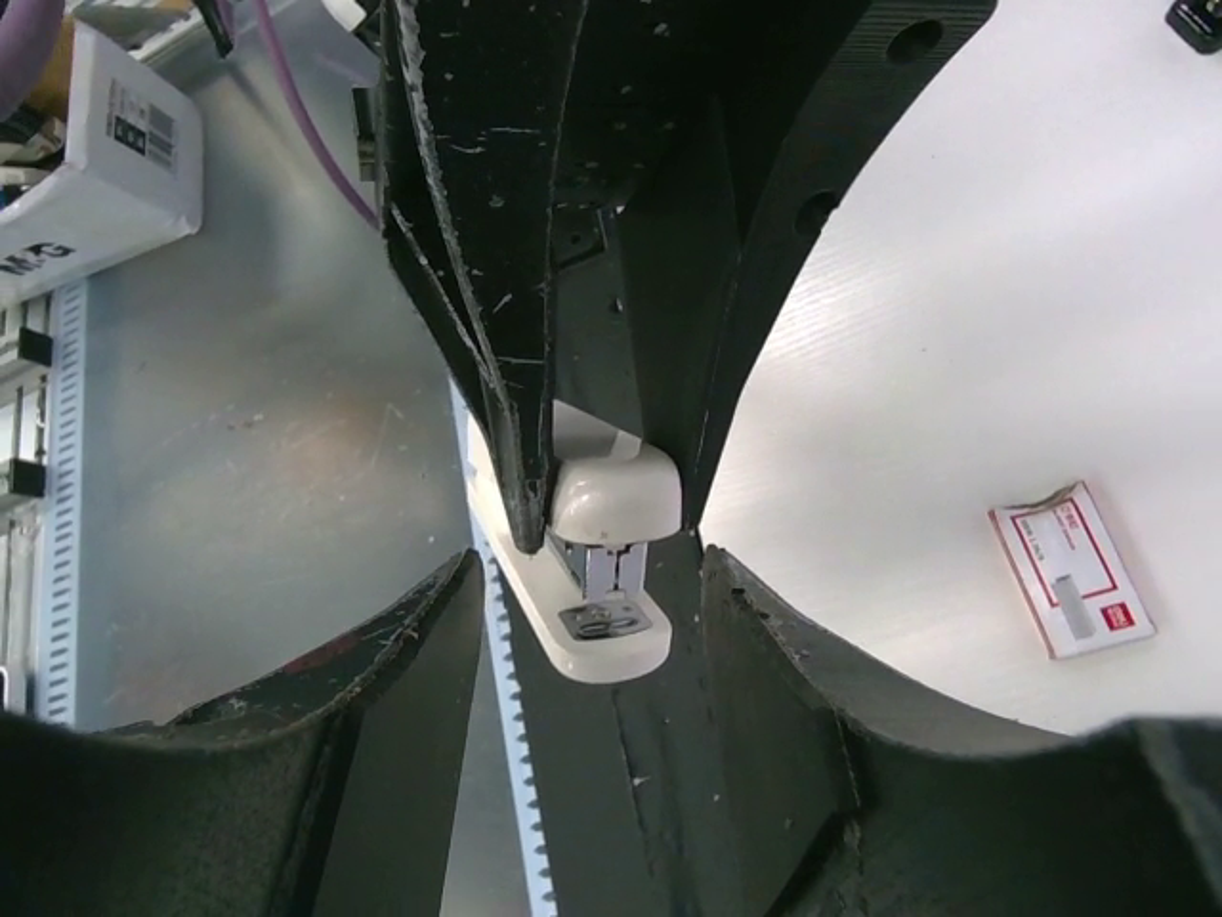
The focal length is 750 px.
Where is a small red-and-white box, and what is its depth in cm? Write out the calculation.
Location: (1074, 572)
Opposite edges: (1040, 500), (1105, 647)
Apparent size = √((1105 − 1040)² + (647 − 500)²) = 161 px
True size ≈ 6.5 cm
Distance from the camera = focal length × true size ÷ apparent size = 750 × 6.5 ÷ 161 = 30.3 cm
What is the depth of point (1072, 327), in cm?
34.6
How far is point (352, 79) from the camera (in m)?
0.58
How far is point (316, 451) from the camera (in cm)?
49.9
